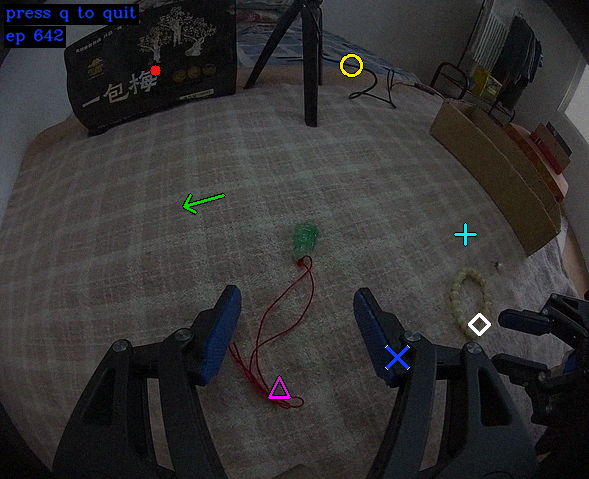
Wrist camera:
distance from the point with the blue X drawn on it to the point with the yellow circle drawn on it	0.631 m.
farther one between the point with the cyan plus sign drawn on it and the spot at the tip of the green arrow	The point with the cyan plus sign drawn on it.
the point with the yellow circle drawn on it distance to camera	0.462 m.
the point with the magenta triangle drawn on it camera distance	0.104 m.
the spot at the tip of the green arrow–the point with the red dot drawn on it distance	0.199 m.
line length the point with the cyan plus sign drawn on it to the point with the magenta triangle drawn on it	0.214 m.
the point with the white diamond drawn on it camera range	0.133 m.
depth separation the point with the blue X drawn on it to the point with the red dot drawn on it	0.118 m.
